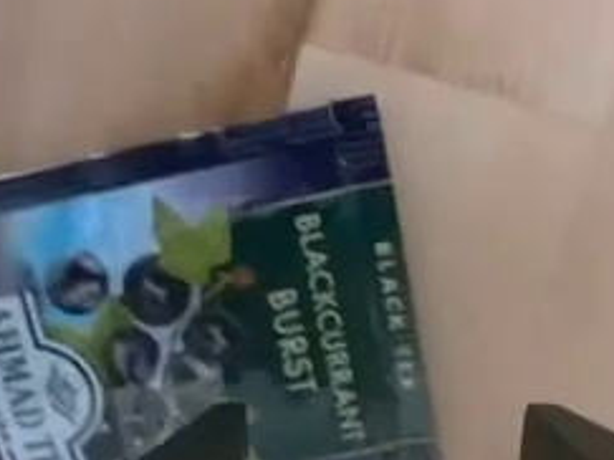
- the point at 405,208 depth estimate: 4.9 inches
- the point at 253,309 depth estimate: 4.6 inches
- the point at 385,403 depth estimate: 4.8 inches
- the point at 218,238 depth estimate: 4.5 inches
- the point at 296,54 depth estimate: 4.7 inches
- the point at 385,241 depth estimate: 4.6 inches
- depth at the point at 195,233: 4.5 inches
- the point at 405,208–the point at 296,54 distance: 1.1 inches
